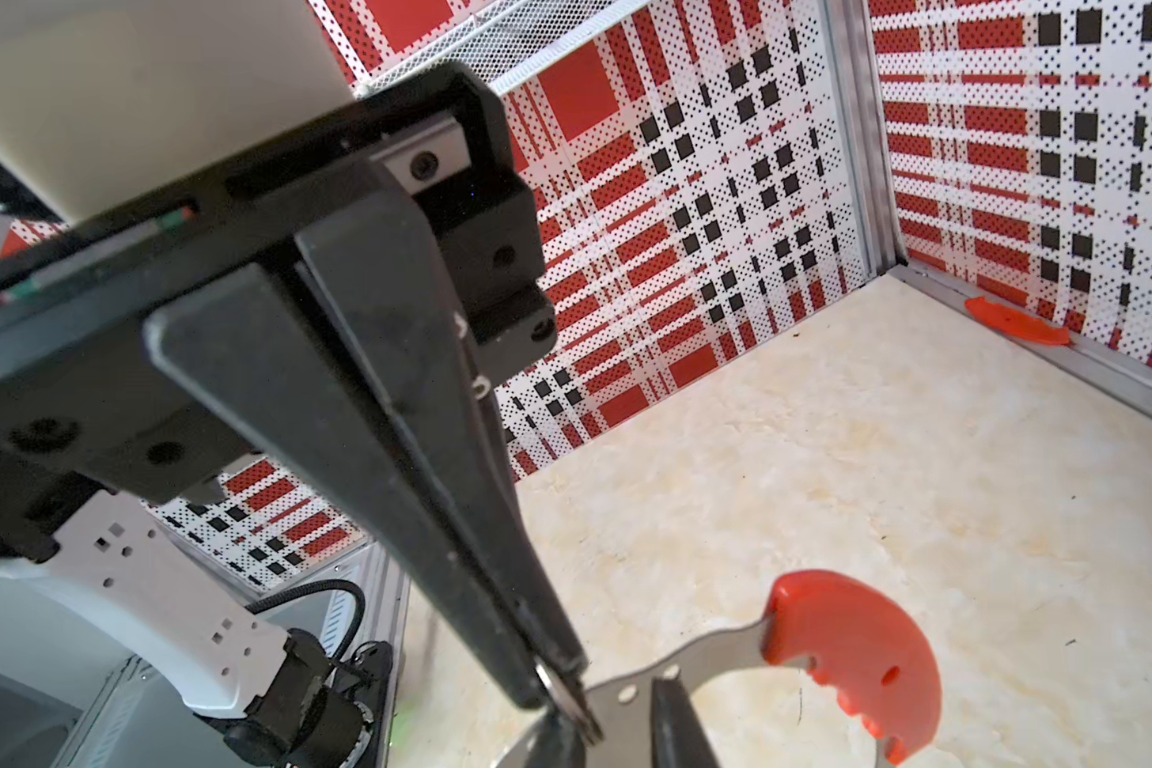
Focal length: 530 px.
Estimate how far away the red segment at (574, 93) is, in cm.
56.4
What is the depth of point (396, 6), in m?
0.50
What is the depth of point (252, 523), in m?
0.75
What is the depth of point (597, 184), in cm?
62.1
